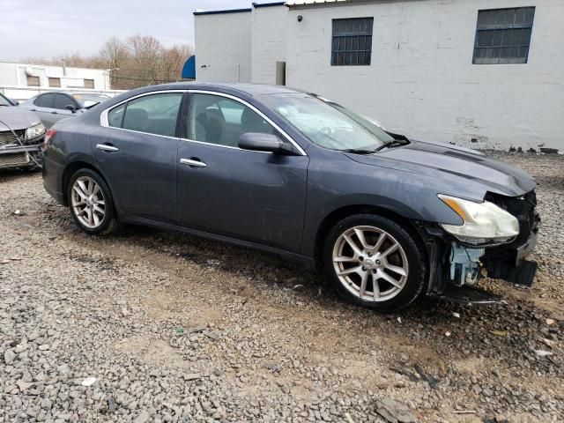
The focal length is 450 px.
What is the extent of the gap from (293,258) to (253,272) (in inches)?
24.5

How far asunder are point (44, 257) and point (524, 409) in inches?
160

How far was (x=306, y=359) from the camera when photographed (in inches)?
109

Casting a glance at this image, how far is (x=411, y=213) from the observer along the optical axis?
2979 millimetres

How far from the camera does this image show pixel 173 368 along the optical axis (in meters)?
2.66

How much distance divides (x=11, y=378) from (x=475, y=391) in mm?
2614

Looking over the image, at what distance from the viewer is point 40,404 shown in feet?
7.72

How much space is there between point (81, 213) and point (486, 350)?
4.05m

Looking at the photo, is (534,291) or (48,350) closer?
(48,350)

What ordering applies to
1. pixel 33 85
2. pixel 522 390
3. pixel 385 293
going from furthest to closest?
pixel 33 85
pixel 385 293
pixel 522 390

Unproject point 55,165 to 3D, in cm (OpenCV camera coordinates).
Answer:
(-246, -50, 485)

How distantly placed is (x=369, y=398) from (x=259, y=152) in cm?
198

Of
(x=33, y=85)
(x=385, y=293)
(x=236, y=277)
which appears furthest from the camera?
(x=33, y=85)

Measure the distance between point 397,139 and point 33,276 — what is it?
11.5 ft

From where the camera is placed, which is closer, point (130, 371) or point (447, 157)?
point (130, 371)

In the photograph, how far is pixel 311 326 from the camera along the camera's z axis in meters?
3.16

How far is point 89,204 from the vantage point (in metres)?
4.68

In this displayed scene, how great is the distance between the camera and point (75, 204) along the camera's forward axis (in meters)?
4.79

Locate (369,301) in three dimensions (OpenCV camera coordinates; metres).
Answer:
(0.64, 0.66, 3.27)

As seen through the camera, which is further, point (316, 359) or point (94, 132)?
point (94, 132)

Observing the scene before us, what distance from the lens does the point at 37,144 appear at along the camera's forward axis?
7.78 meters

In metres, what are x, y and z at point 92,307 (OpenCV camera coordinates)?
(-1.41, 0.72, 3.34)

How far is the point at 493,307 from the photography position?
3.47 m
